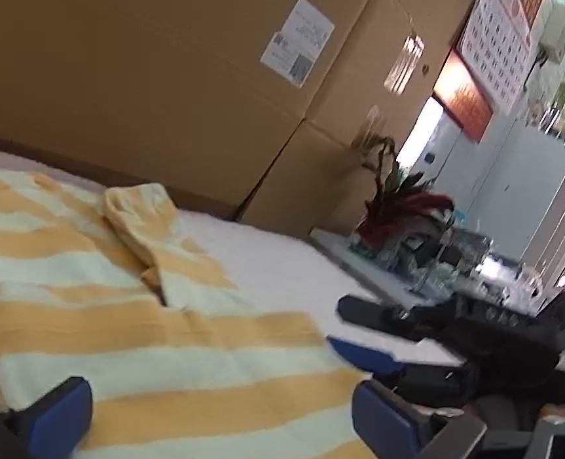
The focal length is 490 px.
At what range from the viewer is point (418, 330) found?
0.895 ft

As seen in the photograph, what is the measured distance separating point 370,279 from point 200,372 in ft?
1.68

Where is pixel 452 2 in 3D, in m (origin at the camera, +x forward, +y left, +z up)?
(0.739, -0.297, 0.390)

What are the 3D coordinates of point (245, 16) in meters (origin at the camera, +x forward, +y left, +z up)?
(0.471, 0.034, 0.220)

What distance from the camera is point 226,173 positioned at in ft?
1.91

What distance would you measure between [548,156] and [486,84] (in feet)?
1.18

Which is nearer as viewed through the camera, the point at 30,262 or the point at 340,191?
the point at 30,262

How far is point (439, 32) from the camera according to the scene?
0.76 metres

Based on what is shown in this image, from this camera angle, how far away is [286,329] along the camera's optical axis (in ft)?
0.96

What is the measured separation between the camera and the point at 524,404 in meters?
0.27

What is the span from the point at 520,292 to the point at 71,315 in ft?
3.47

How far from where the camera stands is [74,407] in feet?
0.38

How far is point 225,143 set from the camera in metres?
0.55

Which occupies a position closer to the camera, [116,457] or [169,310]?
[116,457]

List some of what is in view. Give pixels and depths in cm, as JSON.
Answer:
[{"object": "orange-and-cream striped garment", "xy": [148, 356], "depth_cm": 19.4}, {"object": "red-leafed plant", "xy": [403, 205], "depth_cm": 73.4}]

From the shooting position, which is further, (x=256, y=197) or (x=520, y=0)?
(x=520, y=0)

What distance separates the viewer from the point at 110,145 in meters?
0.46

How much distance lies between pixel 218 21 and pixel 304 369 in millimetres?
351
